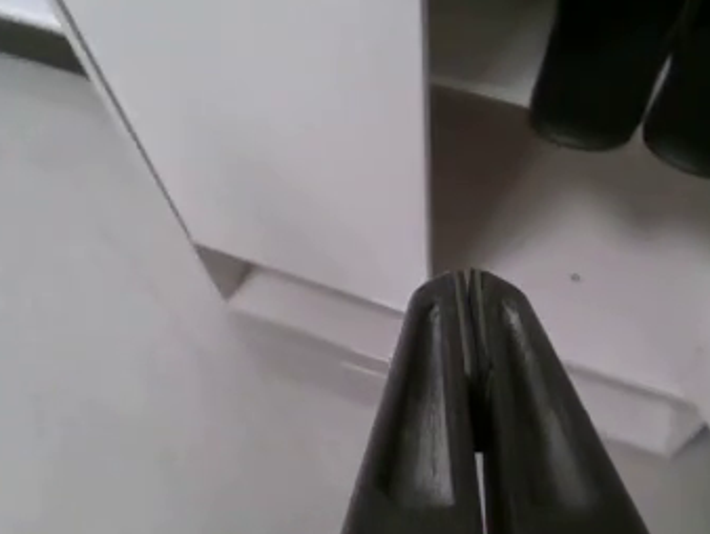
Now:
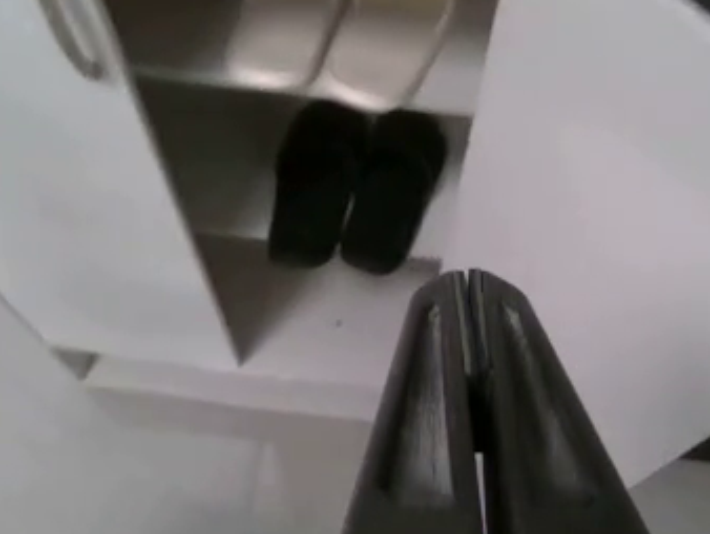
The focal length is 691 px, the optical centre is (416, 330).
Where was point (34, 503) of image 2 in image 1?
[146, 436]
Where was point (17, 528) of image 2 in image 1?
[121, 462]
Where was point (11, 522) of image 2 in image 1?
[115, 453]
